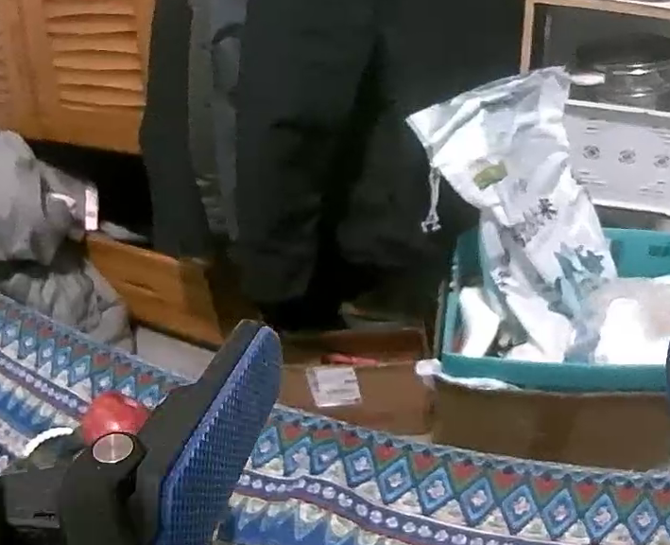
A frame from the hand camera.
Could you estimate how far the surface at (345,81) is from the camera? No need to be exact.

26 in, roughly.

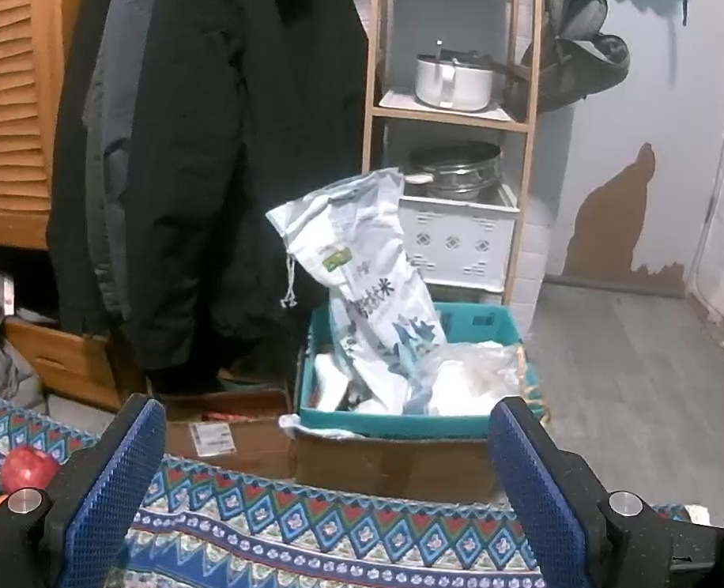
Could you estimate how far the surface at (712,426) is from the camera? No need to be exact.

43 in, roughly.

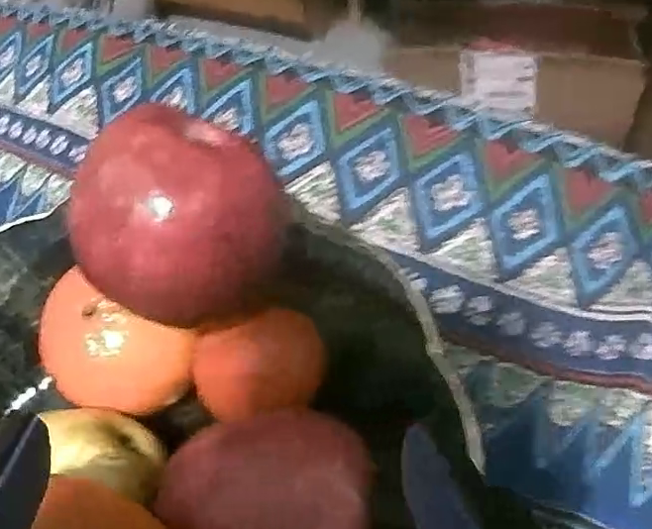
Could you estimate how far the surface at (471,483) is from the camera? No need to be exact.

4 in, roughly.

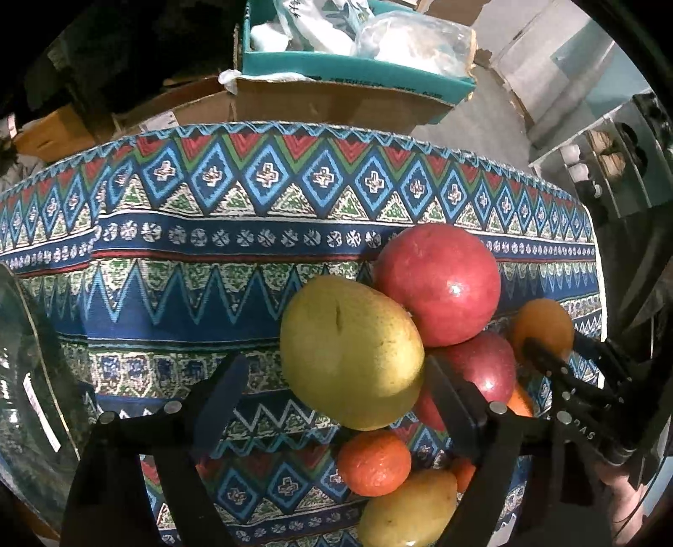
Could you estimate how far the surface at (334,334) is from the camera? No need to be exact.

4 in, roughly.

